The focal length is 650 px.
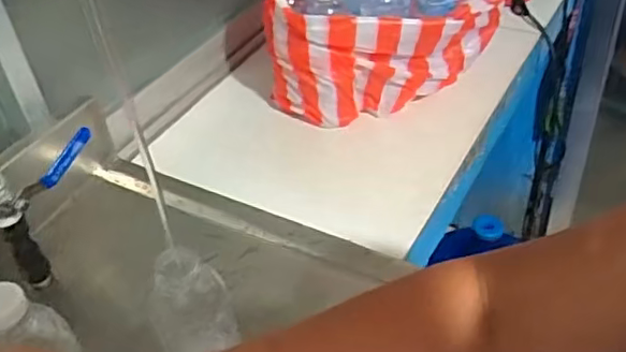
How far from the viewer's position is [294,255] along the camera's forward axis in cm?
71.7

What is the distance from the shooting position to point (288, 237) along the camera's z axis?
2.389 ft

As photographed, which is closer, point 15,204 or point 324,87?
point 15,204

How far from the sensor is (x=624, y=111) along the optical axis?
213.3cm

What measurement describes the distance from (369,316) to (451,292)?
5.2 centimetres

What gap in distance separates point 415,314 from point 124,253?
19.33 inches

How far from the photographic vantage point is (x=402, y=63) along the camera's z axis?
34.28 inches

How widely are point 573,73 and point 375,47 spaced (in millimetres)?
813

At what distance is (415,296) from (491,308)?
4.6cm

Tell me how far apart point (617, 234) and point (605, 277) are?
0.083ft

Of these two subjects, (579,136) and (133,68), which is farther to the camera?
(579,136)

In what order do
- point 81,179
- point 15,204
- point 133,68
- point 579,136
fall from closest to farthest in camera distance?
point 15,204 → point 81,179 → point 133,68 → point 579,136

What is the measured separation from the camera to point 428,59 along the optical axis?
88.9 centimetres

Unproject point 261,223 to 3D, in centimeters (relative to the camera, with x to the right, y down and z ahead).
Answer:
(-5.8, 5.4, 74.5)

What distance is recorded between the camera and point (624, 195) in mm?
1857

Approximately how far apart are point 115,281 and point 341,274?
10.72 inches

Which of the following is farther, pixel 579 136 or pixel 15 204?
pixel 579 136

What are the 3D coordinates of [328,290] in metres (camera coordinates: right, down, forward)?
(0.016, 0.118, 0.674)

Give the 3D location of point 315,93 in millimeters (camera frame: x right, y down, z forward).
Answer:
(3, -113, 897)

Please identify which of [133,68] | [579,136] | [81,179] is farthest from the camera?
[579,136]

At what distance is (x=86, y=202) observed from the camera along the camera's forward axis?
804mm

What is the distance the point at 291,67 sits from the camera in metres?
0.887

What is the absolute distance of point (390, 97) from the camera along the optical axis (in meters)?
0.913
